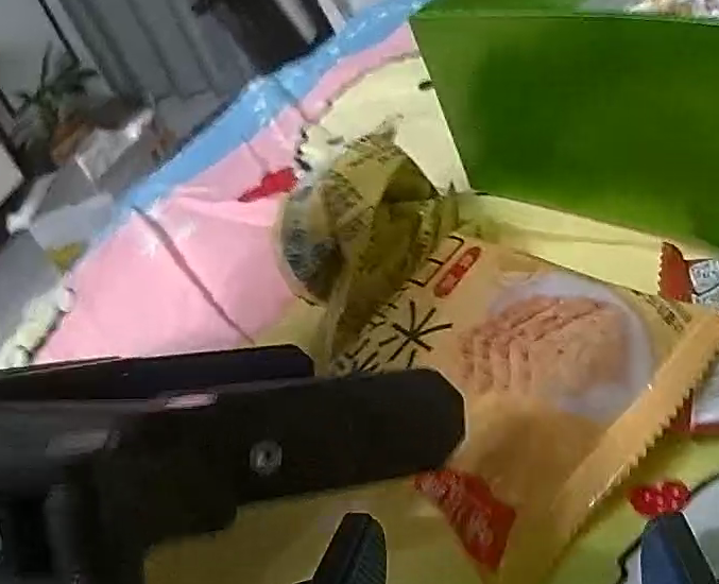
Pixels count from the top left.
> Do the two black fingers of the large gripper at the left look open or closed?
at least partly open
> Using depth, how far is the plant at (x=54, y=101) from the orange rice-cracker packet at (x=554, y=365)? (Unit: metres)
around 2.283 metres
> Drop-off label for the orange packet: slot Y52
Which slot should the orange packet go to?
slot Y52
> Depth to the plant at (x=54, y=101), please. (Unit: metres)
around 2.013 metres
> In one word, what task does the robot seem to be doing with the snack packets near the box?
packing
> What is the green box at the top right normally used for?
holding or storing things
